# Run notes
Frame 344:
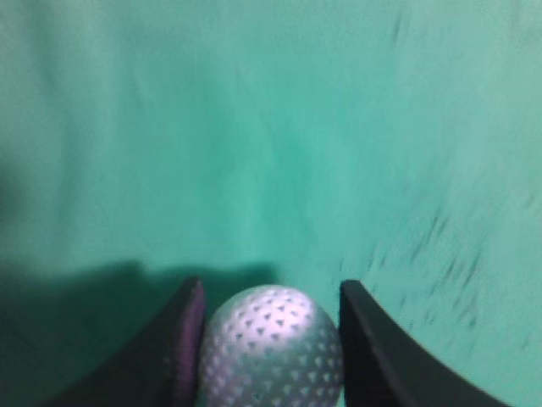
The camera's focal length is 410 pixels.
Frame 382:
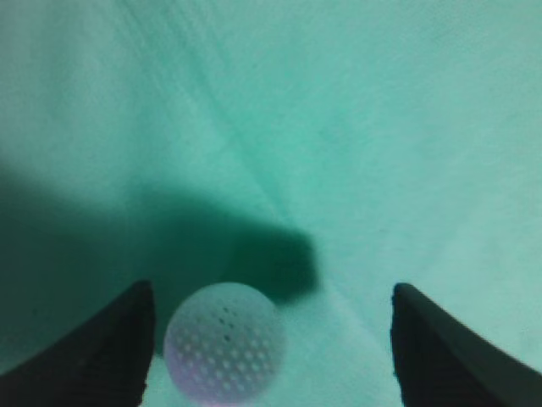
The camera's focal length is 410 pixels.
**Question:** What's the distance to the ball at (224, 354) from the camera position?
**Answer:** Approximately 13.9 centimetres.

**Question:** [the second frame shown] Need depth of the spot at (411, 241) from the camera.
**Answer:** I'd estimate 17.8 centimetres.

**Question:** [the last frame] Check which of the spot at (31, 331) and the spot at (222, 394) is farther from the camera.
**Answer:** The farther one is the spot at (31, 331).

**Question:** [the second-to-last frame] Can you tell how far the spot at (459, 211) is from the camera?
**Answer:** Estimated at 17.1 centimetres.

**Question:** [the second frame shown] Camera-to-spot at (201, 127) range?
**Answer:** It's 17.6 centimetres away.

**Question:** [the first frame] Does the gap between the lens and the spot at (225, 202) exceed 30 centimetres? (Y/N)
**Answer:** N

